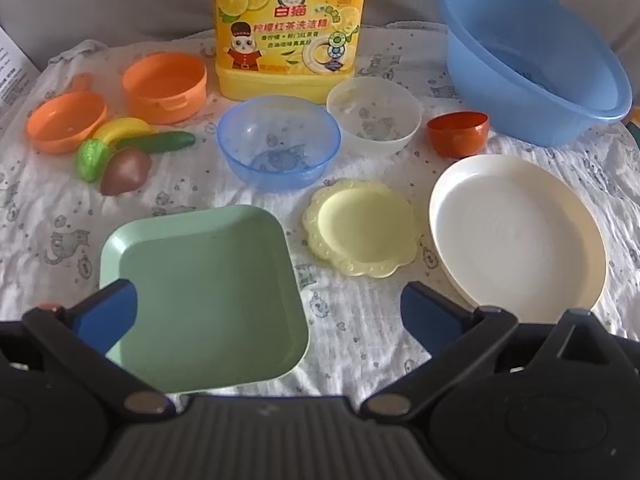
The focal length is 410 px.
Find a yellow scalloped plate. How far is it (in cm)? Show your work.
Location: (360, 227)
Endpoints: (303, 223), (422, 234)
Span in the image = sqrt((422 - 303)**2 + (234 - 223)**2) = 120 px
True span ~ 10.0 cm
Depth = focal length * true span / span in the image = 410 * 10.0 / 120 = 34.2 cm
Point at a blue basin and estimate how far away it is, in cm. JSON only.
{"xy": [535, 60], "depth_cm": 49.9}
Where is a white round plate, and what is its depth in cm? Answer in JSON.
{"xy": [516, 230], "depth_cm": 33.0}
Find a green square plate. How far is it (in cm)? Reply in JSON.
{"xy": [208, 288], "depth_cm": 29.4}
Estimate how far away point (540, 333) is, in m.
0.08
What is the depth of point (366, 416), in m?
0.06
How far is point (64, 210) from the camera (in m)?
0.34
